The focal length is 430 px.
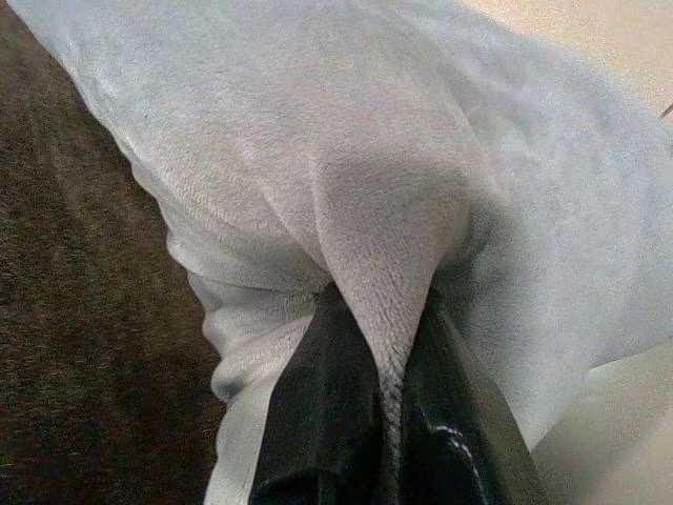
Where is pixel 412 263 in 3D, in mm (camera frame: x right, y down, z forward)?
(12, 2, 70)

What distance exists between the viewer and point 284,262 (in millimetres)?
93

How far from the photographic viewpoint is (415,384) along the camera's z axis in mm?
61

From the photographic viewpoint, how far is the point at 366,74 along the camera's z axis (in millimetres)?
99

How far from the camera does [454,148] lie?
0.311ft

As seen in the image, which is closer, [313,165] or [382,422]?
[382,422]

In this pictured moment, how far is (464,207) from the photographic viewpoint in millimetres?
85

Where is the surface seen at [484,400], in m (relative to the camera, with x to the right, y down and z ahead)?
(0.020, 0.021, 0.061)

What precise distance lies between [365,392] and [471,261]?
50mm

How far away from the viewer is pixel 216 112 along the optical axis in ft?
0.305

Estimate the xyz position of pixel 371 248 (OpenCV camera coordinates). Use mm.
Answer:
(5, -1, 70)

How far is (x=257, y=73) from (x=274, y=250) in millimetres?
42

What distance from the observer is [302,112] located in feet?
0.301

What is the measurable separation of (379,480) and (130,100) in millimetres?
94

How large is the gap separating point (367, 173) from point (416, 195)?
0.010 metres

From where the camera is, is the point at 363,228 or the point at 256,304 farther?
the point at 256,304

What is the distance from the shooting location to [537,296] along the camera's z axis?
0.338 feet

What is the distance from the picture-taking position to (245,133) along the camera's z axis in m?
0.091
